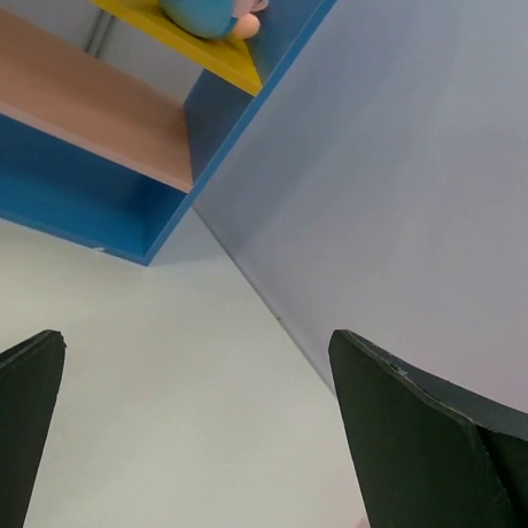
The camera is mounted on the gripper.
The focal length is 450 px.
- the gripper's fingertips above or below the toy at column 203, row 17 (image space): below
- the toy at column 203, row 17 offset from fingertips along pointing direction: 36.6 cm
